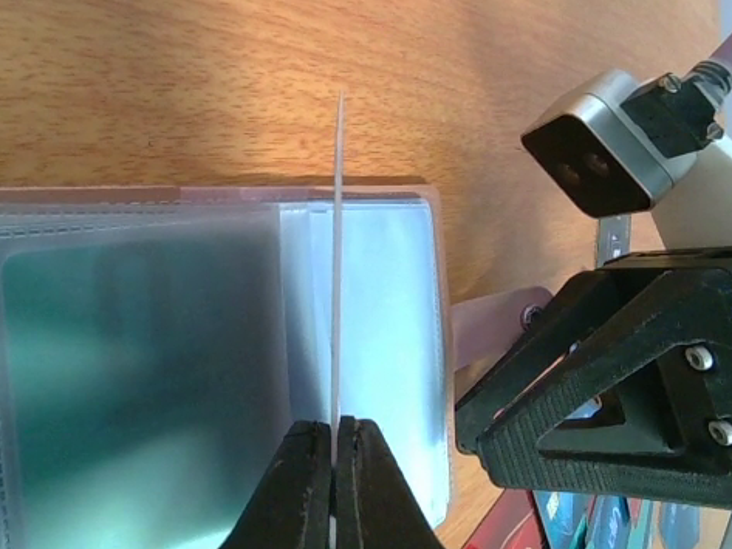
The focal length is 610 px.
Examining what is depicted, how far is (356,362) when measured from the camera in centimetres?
15.6

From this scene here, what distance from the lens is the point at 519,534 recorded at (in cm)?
24.7

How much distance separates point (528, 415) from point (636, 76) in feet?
1.005

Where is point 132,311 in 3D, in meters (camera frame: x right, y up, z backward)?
(-0.040, -0.006, -0.103)

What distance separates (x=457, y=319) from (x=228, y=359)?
103 millimetres

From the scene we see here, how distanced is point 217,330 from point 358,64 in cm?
9.0

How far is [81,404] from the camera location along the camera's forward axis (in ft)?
0.317

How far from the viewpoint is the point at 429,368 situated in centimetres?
18.1

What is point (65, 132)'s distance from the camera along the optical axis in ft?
0.334

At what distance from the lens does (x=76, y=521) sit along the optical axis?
96 millimetres

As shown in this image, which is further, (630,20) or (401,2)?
(630,20)

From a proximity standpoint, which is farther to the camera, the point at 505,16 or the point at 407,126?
the point at 505,16

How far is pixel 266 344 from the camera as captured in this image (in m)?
0.126

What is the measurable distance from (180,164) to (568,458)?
131mm

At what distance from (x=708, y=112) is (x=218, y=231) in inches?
5.75

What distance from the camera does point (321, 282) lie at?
142mm

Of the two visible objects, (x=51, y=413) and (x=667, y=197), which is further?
(x=667, y=197)

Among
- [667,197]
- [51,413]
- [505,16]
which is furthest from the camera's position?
[505,16]

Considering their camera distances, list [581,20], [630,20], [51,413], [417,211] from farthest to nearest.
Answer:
[630,20], [581,20], [417,211], [51,413]

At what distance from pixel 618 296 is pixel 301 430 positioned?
0.524 ft

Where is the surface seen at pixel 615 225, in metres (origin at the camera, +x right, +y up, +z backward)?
(0.141, 0.028, -0.350)

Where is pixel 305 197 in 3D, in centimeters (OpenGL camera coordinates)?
(-1.4, 1.8, -14.3)

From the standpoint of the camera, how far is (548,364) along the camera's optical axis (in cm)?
21.0
